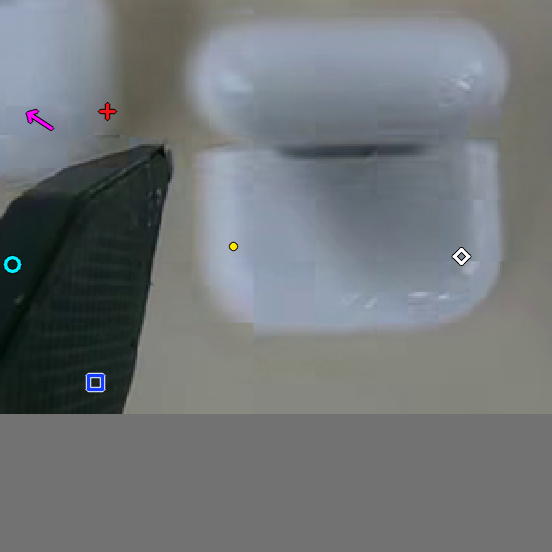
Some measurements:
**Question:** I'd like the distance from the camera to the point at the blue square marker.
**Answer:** 0.079m

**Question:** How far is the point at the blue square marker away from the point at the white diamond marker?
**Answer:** 0.053m

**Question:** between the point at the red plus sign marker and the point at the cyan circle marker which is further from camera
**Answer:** the point at the red plus sign marker

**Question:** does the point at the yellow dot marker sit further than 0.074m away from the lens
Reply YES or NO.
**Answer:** YES

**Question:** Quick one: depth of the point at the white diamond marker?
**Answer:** 0.108m

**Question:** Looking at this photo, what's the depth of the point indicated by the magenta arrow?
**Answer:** 0.117m

